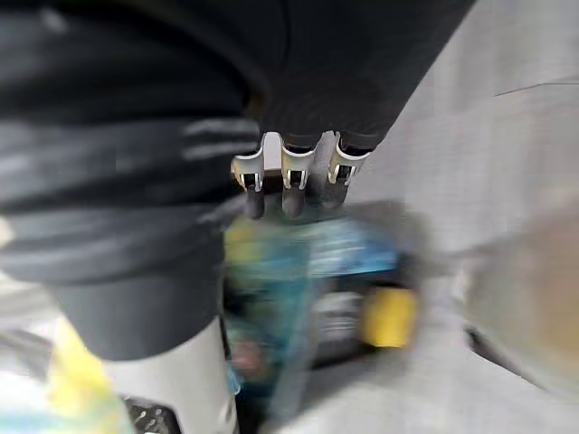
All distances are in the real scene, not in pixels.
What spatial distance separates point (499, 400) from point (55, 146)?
63.0cm

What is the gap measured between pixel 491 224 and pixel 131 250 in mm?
615

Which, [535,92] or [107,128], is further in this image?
[535,92]

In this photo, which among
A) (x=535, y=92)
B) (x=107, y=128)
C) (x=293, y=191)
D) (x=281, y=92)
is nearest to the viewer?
(x=107, y=128)

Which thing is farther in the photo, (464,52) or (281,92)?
(464,52)

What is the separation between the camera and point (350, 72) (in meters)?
0.06

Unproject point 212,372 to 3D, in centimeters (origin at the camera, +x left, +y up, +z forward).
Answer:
(1.7, -3.5, 6.7)

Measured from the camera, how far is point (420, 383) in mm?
510

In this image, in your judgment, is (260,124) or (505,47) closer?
(260,124)

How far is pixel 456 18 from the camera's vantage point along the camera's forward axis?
0.05 metres

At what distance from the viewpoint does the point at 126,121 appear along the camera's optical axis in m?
0.04

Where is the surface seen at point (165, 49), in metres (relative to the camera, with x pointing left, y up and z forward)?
(0.018, 0.028, 0.042)

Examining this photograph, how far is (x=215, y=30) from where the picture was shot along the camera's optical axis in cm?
4.5

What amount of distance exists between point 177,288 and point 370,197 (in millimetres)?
659

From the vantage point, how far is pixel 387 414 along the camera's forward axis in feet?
1.74

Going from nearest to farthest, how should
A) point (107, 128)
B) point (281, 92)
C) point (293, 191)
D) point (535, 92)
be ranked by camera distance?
point (107, 128)
point (281, 92)
point (293, 191)
point (535, 92)

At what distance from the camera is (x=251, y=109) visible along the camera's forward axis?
6.3 cm

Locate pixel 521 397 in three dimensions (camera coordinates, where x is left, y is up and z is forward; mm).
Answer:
(-382, -269, 422)

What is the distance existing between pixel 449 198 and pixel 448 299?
203 millimetres

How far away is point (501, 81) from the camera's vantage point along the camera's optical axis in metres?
0.54

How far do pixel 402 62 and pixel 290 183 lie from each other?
97mm

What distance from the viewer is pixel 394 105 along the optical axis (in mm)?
78

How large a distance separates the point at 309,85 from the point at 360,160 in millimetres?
75
